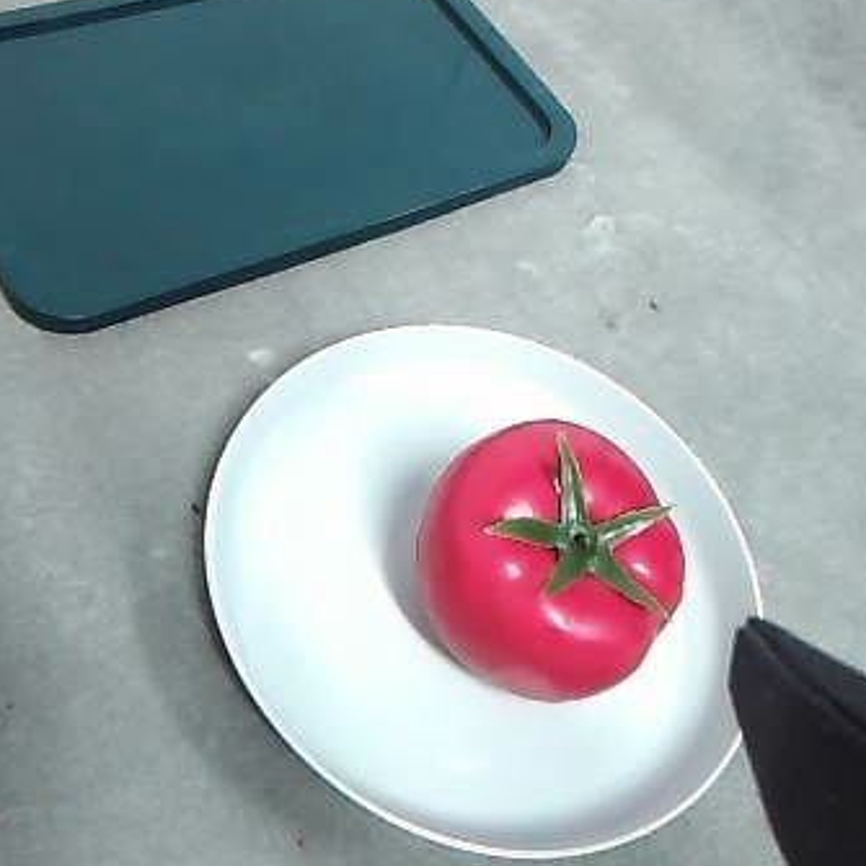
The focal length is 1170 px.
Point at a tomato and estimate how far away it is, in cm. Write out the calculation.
Position in the image: (551, 567)
Opposite edges: (471, 449), (623, 677)
Apparent span = sqrt((623 - 471)**2 + (677 - 449)**2) = 274 px
Actual span ~ 7.8 cm
Depth = focal length * actual span / apparent span = 1170 * 7.8 / 274 = 33.3 cm
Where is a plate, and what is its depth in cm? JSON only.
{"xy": [482, 769], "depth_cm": 35.7}
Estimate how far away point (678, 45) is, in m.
0.591
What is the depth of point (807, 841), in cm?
10.7
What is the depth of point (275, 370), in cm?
43.1
